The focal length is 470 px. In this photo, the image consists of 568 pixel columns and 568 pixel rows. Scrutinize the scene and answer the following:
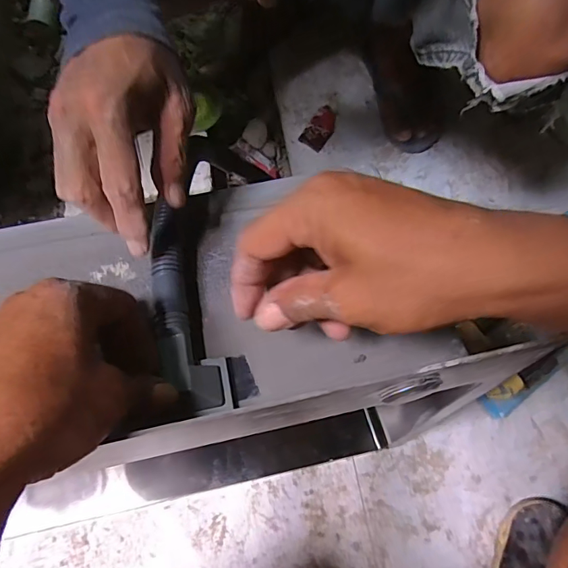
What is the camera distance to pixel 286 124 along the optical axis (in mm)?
789

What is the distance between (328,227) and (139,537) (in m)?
0.574

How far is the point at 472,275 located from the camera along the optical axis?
7.66 inches

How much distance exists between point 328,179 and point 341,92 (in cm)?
66.6

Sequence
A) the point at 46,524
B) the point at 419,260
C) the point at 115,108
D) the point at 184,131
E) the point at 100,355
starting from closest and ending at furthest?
the point at 419,260
the point at 100,355
the point at 115,108
the point at 184,131
the point at 46,524

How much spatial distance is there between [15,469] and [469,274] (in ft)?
0.630

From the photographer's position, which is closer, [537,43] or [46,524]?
[537,43]

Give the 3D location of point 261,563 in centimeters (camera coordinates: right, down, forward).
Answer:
(-2.9, 36.1, 60.6)

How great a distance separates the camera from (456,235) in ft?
0.647

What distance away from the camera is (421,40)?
484 mm

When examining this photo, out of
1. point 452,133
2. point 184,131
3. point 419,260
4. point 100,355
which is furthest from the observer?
point 452,133

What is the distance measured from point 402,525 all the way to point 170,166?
0.560 metres

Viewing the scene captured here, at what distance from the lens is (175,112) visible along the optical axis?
0.303 metres

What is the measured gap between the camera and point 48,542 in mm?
609

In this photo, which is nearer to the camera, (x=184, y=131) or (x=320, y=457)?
(x=184, y=131)

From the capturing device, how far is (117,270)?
13.70 inches

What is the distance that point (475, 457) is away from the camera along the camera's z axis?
2.145 feet

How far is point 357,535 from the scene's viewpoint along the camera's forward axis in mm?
619

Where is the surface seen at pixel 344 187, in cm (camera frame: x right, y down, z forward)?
(2.7, -4.4, 21.2)

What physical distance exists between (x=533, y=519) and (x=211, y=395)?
0.528m

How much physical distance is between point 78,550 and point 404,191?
25.04 inches

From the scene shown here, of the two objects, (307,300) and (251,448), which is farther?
(251,448)

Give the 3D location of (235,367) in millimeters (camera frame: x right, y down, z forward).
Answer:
(-32, 56, 314)
